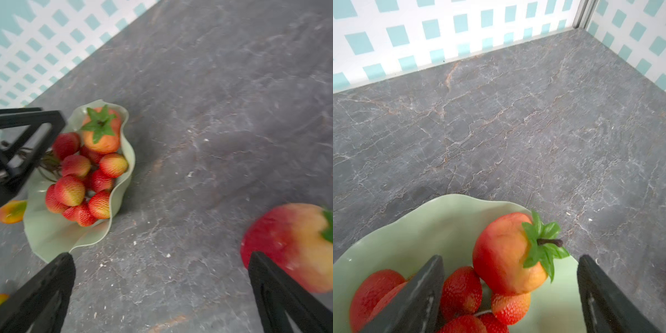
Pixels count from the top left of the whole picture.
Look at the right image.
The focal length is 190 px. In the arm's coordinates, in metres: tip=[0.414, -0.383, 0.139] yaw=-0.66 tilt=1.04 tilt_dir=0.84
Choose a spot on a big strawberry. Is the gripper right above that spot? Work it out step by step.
Big strawberry: at (505, 254)
Going straight down, the gripper lands at: (500, 275)
Offset right in the picture ≈ 0.004 m
Offset up in the picture ≈ 0.012 m
Picture right, in the arm's axes = (cos(yaw), sin(yaw)) = (cos(-0.66), sin(-0.66)) = (0.790, -0.613)
Picture up, in the arm's axes = (-sin(yaw), cos(yaw)) = (0.613, 0.790)
Move = offset right × picture right + offset up × picture up = 0.004 × (0.790, -0.613) + 0.012 × (0.613, 0.790) = (0.011, 0.007) m
New position = tip + move = (0.414, -0.383) + (0.011, 0.007) = (0.425, -0.376) m
Length of the move = √(0.011² + 0.007²) = 0.013 m
Lined up (within 0.02 m)? 0.013 < 0.02, so yes
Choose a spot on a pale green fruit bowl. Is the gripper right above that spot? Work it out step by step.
Pale green fruit bowl: at (401, 244)
Going straight down, the gripper lands at: (500, 275)
Offset right in the picture ≈ -0.084 m
Offset up in the picture ≈ 0.023 m
Picture right, in the arm's axes = (cos(yaw), sin(yaw)) = (cos(-0.66), sin(-0.66)) = (0.790, -0.613)
Picture up, in the arm's axes = (-sin(yaw), cos(yaw)) = (0.613, 0.790)
Move = offset right × picture right + offset up × picture up = -0.084 × (0.790, -0.613) + 0.023 × (0.613, 0.790) = (-0.052, 0.070) m
New position = tip + move = (0.414, -0.383) + (-0.052, 0.070) = (0.362, -0.313) m
Length of the move = √((-0.052)² + 0.070²) = 0.087 m
Lined up (within 0.02 m)? 0.087 ≥ 0.02, so no
